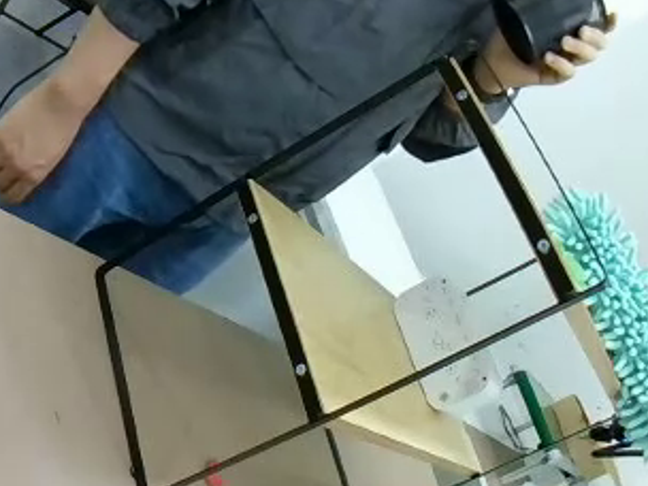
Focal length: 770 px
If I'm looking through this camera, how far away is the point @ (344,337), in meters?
~0.596 m.
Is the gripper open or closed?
The gripper can't be seen in this view, so I can't tell.
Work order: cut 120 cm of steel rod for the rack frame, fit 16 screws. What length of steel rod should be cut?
120 cm
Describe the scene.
A person in a dark jacket and blue jeans stands behind a black metal frame with light wooden boards, holding a dark object in one hand. A translucent plastic container sits on one of the boards, and a fluffy item is at the right edge. The view is tilted, with a pale surface at the lower left.
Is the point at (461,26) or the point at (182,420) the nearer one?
The point at (182,420).
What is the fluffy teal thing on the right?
A microfiber duster
